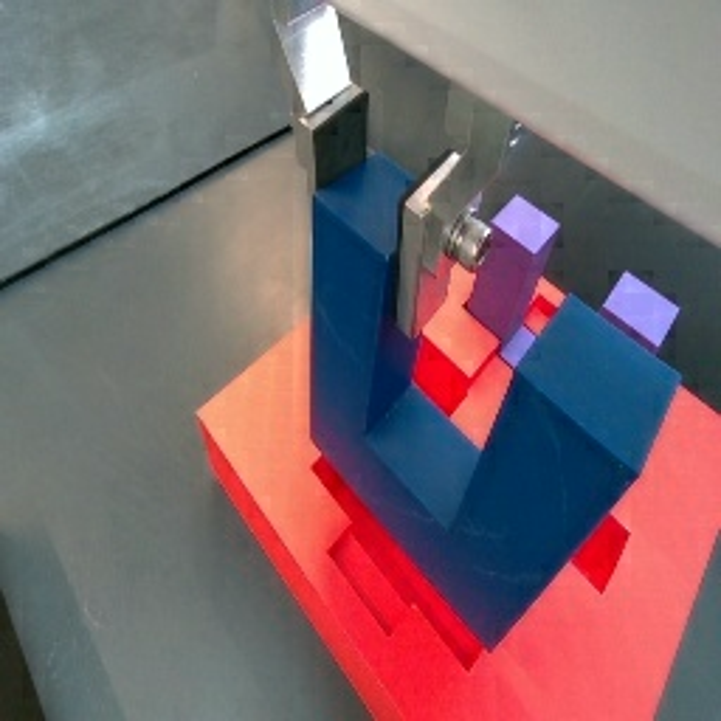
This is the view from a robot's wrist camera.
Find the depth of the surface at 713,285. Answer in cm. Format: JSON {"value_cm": 31.0}
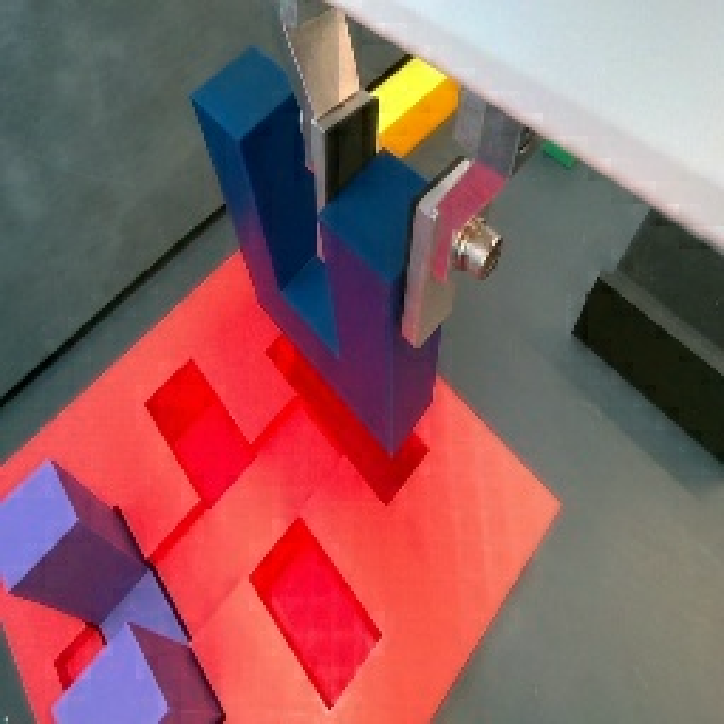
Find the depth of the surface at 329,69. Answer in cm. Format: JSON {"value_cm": 12.6}
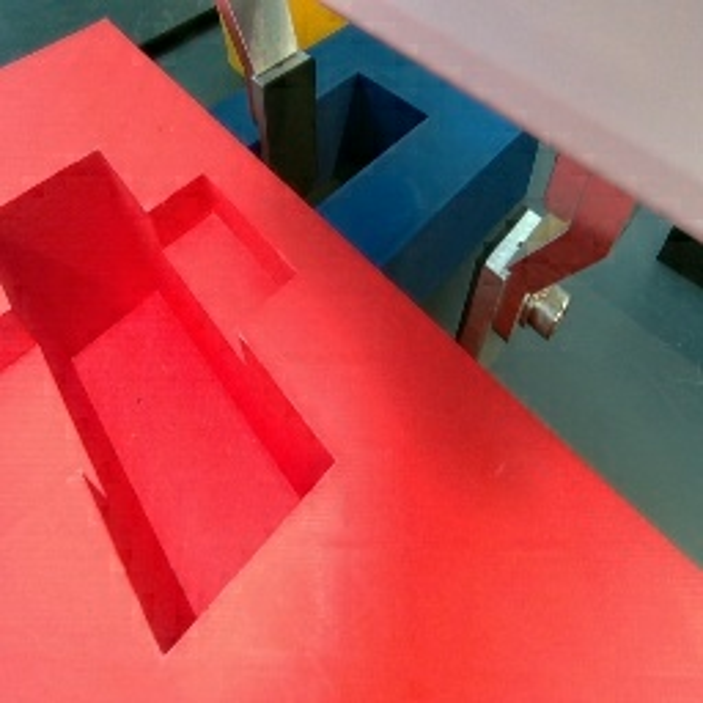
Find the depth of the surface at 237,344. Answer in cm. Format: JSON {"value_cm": 10.0}
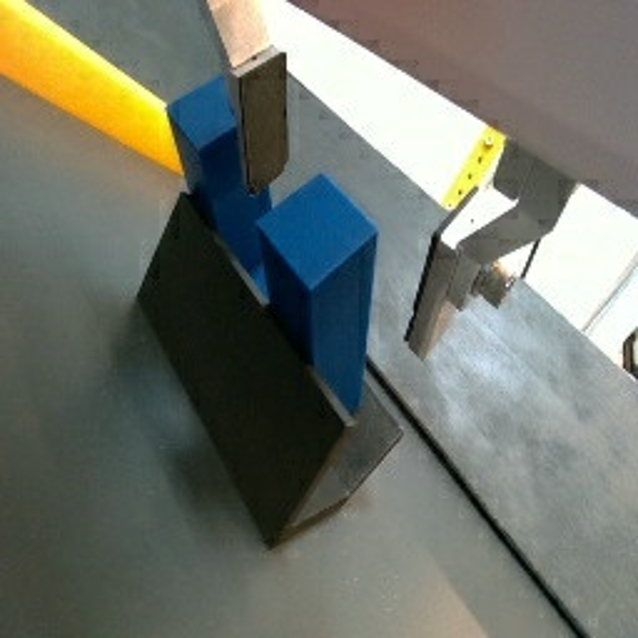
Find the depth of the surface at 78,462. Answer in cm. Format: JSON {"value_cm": 11.7}
